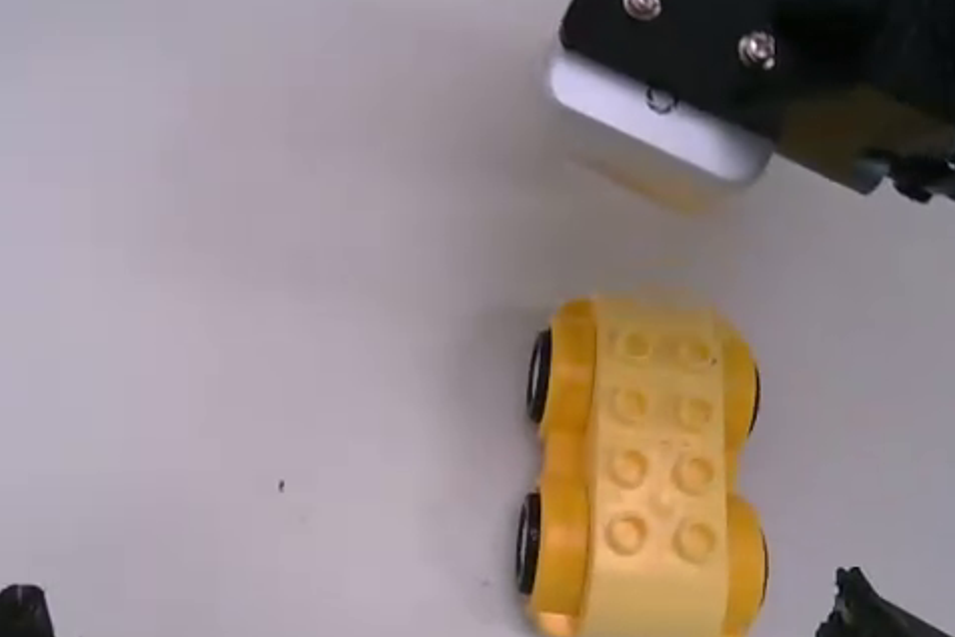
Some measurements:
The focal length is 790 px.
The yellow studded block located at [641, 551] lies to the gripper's right.
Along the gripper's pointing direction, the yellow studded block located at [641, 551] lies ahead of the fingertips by 8 cm.
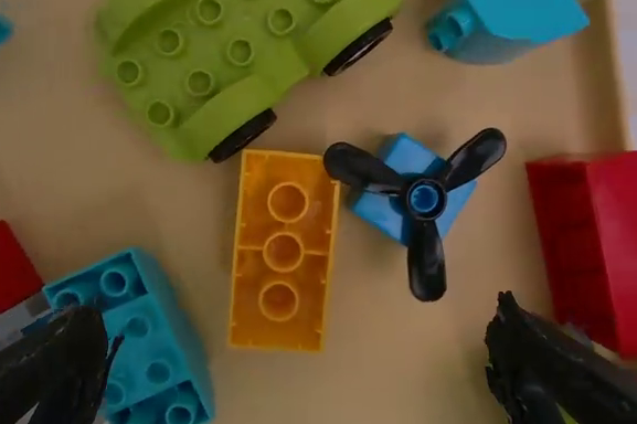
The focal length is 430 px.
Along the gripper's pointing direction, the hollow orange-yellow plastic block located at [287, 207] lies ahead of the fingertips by 5 cm.
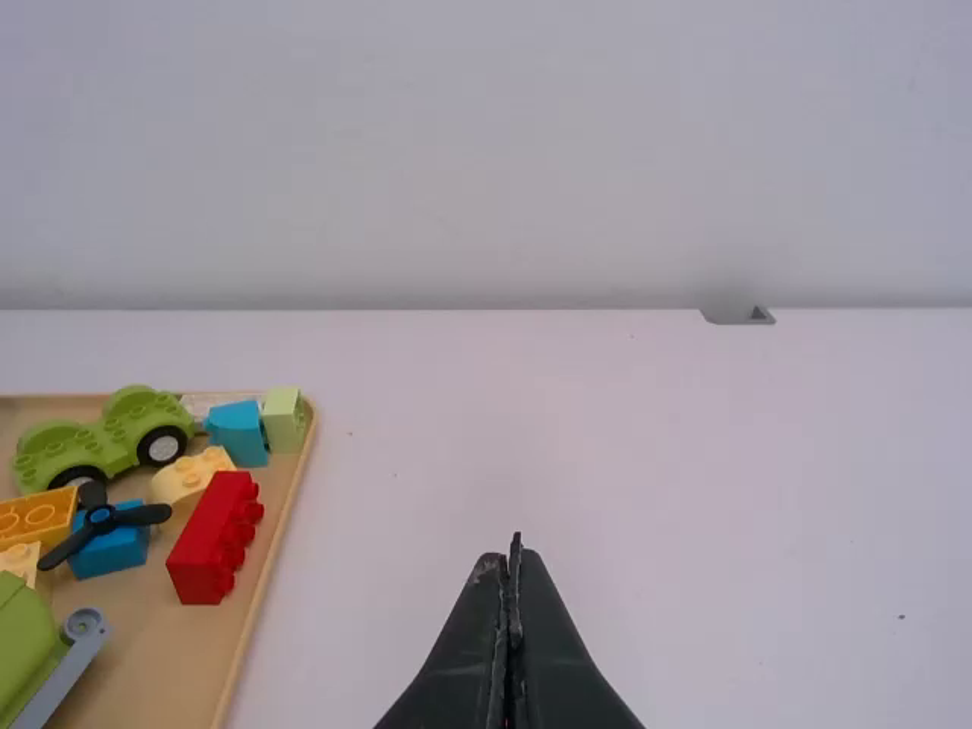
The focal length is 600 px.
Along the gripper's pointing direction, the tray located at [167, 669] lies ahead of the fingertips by 11 cm.
